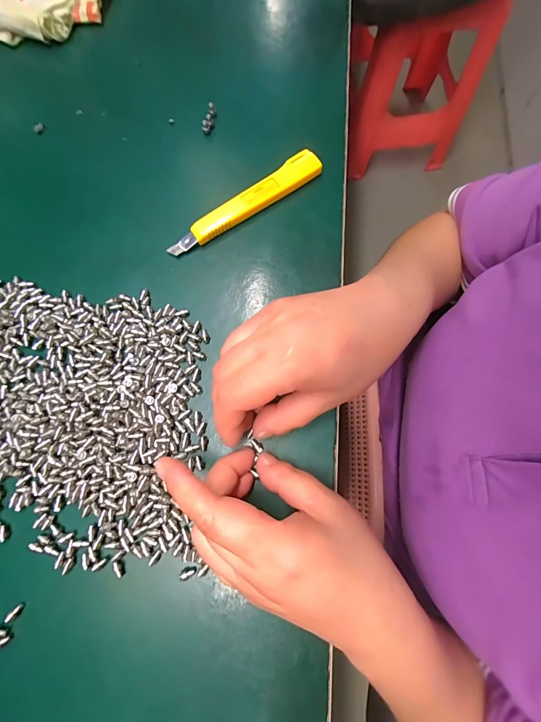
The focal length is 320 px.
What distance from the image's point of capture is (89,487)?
213 mm

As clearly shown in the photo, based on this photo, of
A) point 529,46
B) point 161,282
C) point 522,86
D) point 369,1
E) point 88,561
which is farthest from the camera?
point 522,86

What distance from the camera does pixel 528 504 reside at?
166 millimetres

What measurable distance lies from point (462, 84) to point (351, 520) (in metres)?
1.187

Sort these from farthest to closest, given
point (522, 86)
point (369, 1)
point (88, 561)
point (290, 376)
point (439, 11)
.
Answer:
1. point (522, 86)
2. point (439, 11)
3. point (369, 1)
4. point (88, 561)
5. point (290, 376)

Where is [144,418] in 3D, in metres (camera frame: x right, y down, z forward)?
(-0.086, 0.039, 0.219)

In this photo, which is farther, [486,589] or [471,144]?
[471,144]

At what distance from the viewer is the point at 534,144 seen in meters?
1.199

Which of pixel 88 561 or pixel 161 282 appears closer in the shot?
pixel 88 561

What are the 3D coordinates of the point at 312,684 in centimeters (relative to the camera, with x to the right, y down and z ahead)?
(2.5, 19.3, 18.8)

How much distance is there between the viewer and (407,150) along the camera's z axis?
1039mm

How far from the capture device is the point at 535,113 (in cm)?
109.1

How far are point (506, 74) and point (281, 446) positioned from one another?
131.3cm

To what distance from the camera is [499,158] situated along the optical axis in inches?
46.83

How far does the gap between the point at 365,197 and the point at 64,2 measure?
117.0 cm

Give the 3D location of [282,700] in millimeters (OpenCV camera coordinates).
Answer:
(7, 202, 188)

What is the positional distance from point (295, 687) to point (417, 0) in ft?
3.615

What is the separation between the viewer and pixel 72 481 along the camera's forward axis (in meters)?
0.216

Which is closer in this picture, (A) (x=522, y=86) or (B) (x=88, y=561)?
(B) (x=88, y=561)

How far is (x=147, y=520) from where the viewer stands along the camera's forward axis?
0.209 m

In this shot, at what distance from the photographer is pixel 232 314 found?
0.241 m

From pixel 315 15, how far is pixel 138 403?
384 millimetres

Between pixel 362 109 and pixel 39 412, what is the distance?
3.489 feet
